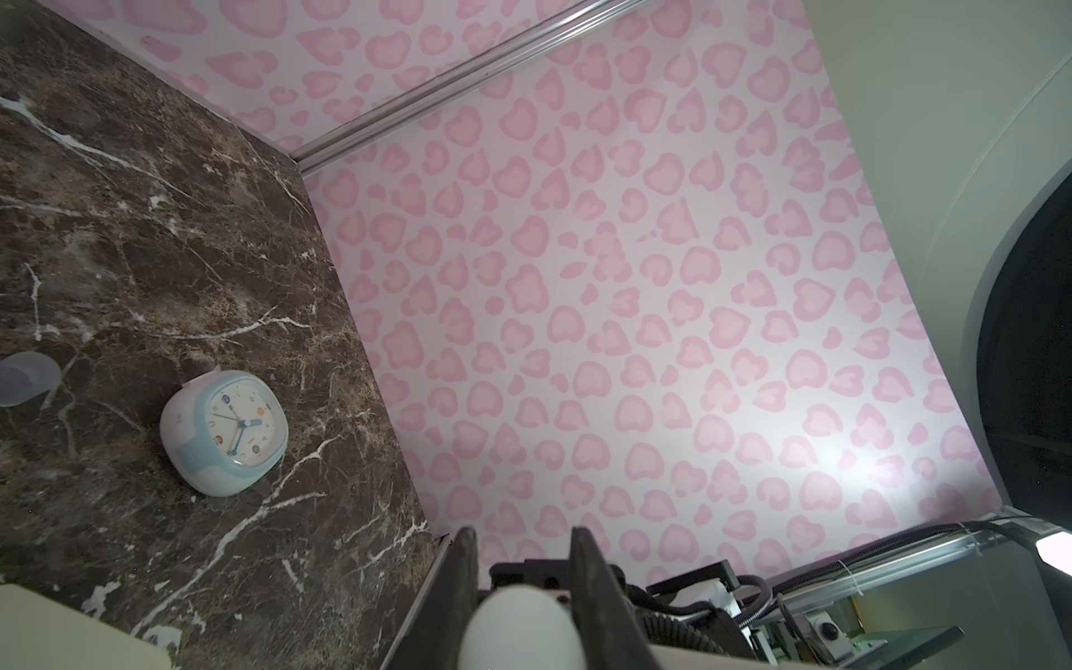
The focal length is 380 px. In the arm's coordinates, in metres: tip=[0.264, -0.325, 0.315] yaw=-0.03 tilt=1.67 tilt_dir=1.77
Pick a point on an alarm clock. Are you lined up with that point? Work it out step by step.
Alarm clock: pixel (221, 420)
Spot straight below the gripper: left of the picture
Gap right in the picture ≈ -0.039 m (measured parallel to the ground, though from here the point appears right of the landing spot)
Gap up in the picture ≈ 0.226 m
Picture right, in the arm's axes = (cos(yaw), sin(yaw)) = (cos(-0.03), sin(-0.03)) = (1.000, -0.030)
Picture up, in the arm's axes = (-sin(yaw), cos(yaw)) = (0.030, 1.000)
Move = gap right · picture right + gap up · picture up = -0.039 · (1.000, -0.030) + 0.226 · (0.030, 1.000) = (-0.032, 0.227) m
Target = tip + move = (0.264, -0.325) + (-0.032, 0.227) = (0.232, -0.098) m
Distance to move = √((-0.032)² + 0.227²) = 0.229 m
Lined up (within 0.02 m)? 0.229 ≥ 0.02, so no
